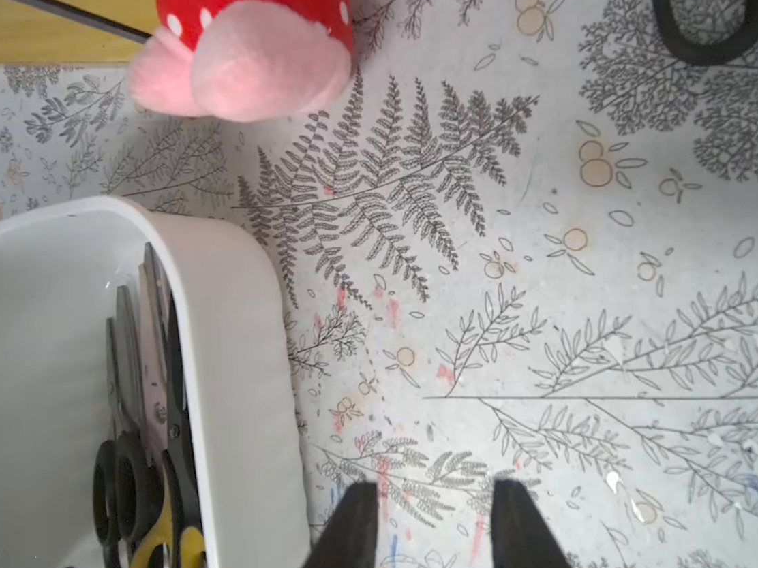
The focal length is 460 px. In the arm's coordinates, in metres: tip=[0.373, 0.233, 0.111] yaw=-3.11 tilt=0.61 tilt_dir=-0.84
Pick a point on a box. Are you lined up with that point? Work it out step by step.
Box: at (240, 367)
Where the gripper would land, going straight down: (535, 379)
Gap right in the image ≈ -0.114 m
Gap up in the image ≈ 0.002 m
Image right, in the arm's axes = (cos(yaw), sin(yaw)) = (cos(-3.11), sin(-3.11)) = (-1.000, -0.032)
Image up, in the arm's axes = (-sin(yaw), cos(yaw)) = (0.032, -1.000)
Move = gap right * image right + gap up * image up = -0.114 * (-1.000, -0.032) + 0.002 * (0.032, -1.000) = (0.114, 0.002) m
Target = tip + move = (0.373, 0.233) + (0.114, 0.002) = (0.487, 0.235) m
Length of the move = sqrt(0.114^2 + 0.002^2) = 0.114 m
Lined up (within 0.02 m)? 0.114 >= 0.02, so no
